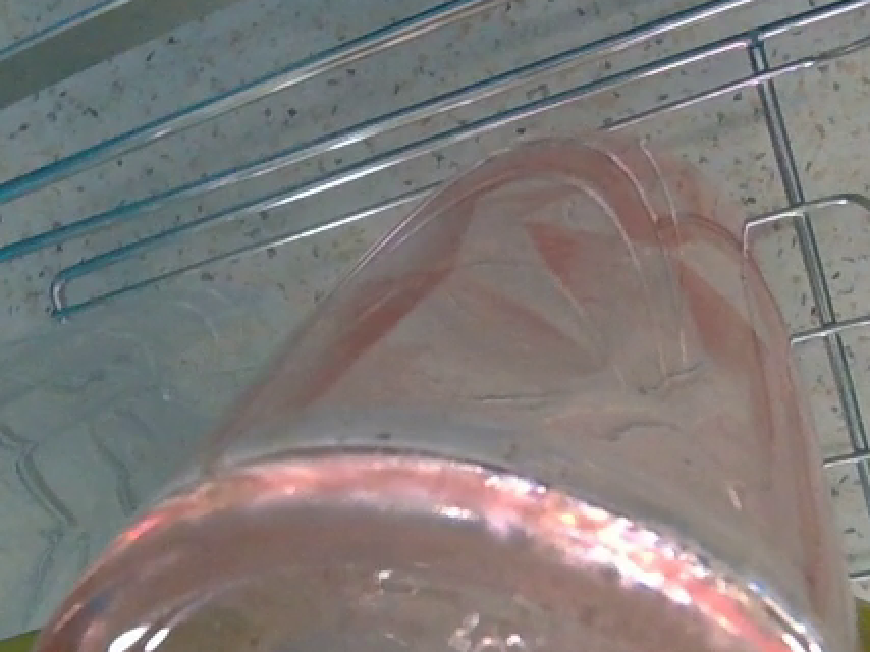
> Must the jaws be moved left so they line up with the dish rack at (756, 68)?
nope
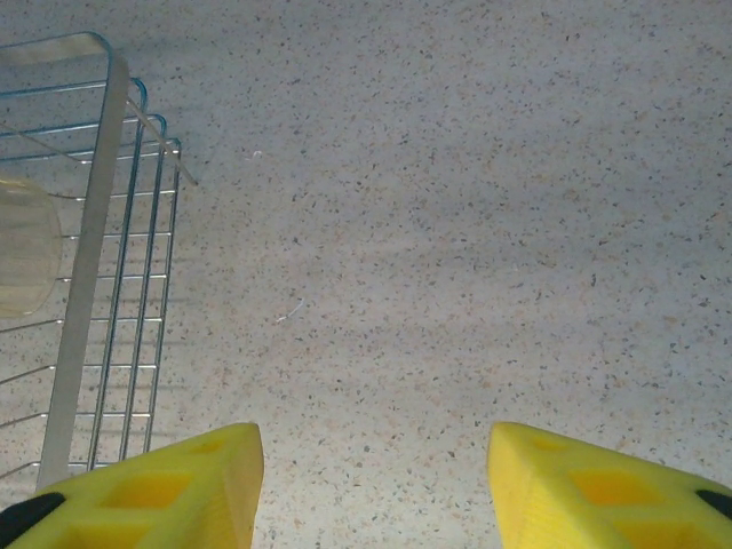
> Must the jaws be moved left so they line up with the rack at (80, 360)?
yep
